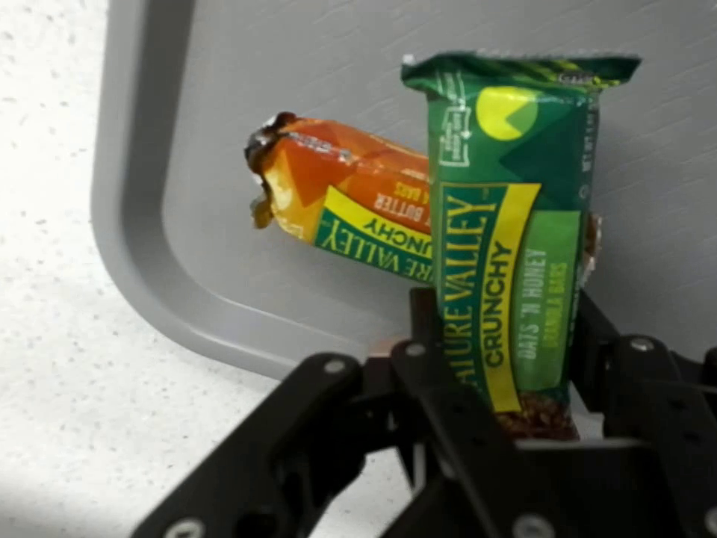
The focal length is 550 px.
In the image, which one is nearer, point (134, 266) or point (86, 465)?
point (134, 266)

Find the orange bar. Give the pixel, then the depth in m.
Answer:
(364, 190), 0.178 m

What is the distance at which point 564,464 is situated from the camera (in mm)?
88

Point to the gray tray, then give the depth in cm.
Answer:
(706, 194), 19.0 cm

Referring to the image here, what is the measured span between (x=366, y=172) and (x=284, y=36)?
0.180 feet

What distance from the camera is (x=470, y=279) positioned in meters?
0.132

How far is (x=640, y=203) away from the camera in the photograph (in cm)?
19.5

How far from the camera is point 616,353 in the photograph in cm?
12.0

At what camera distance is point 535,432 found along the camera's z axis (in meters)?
0.145

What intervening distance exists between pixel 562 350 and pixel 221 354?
0.144 metres

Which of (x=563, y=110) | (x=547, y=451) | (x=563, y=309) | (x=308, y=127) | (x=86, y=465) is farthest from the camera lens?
(x=86, y=465)

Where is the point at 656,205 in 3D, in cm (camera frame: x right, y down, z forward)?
(11.1, -2.3, 19.4)

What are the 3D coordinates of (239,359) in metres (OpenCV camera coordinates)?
(-0.049, 0.037, 0.230)

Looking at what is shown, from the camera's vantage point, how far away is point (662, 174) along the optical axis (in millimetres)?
189

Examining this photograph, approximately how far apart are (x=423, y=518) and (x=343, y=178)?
119mm

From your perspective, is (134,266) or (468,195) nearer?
(468,195)

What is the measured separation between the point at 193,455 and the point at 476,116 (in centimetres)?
23.9

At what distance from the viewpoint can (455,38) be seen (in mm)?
177

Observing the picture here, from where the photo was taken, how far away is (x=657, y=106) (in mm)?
179

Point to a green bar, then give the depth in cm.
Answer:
[512,232], 12.5 cm
